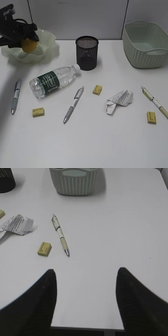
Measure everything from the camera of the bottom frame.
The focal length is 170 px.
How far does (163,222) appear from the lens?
477 mm

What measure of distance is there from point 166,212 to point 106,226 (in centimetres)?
19.3

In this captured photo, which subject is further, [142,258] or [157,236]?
[157,236]

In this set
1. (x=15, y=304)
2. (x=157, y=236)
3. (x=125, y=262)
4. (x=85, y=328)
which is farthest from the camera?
(x=157, y=236)

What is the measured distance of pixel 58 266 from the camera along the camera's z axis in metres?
0.39

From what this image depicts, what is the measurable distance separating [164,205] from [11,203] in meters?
0.46

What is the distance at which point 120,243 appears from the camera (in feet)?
1.42

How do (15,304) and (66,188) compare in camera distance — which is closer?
(15,304)

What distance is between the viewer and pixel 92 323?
32.0 centimetres

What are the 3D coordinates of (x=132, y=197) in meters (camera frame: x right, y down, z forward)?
(0.156, -0.176, 0.542)

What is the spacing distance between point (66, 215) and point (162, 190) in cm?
34.2

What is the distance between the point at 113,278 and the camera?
1.226 ft

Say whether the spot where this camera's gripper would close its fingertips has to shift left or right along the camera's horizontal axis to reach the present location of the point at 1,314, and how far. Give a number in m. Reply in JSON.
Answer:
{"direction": "left", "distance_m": 0.035}

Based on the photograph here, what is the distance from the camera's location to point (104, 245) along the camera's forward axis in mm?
425

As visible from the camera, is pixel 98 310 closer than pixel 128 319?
No

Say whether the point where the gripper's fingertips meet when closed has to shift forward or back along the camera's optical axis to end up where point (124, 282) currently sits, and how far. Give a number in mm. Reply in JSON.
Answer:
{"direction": "back", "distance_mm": 21}

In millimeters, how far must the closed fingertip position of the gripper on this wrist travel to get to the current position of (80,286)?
245

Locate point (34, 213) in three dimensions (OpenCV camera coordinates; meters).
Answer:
(-0.140, -0.107, 0.485)

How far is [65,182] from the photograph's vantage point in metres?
0.49

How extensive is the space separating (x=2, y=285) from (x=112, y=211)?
340 millimetres

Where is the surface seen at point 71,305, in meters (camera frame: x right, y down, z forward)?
(-0.025, 0.103, 0.338)

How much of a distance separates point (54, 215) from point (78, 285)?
21.6 centimetres

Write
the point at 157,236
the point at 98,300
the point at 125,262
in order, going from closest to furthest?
1. the point at 98,300
2. the point at 125,262
3. the point at 157,236

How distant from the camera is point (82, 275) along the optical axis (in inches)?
14.79

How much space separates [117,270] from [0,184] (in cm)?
42.7

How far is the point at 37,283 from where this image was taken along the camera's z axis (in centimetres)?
9.7

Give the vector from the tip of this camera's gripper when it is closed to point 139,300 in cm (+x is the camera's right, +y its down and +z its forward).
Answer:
(2.3, 0.1, -4.2)
